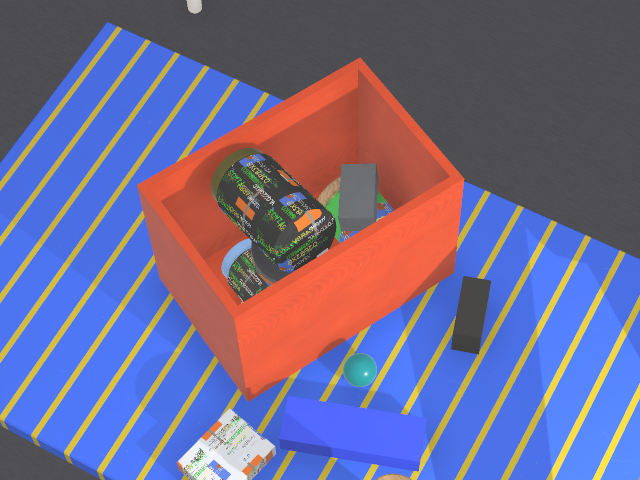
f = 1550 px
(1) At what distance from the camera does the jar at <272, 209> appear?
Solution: 1.67 m
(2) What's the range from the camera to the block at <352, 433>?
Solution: 1.76 m
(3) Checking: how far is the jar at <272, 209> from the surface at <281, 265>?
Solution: 0.06 m
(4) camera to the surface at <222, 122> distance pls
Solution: 2.01 m
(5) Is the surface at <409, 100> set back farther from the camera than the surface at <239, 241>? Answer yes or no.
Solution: Yes
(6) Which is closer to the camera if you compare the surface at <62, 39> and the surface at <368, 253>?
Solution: The surface at <368, 253>
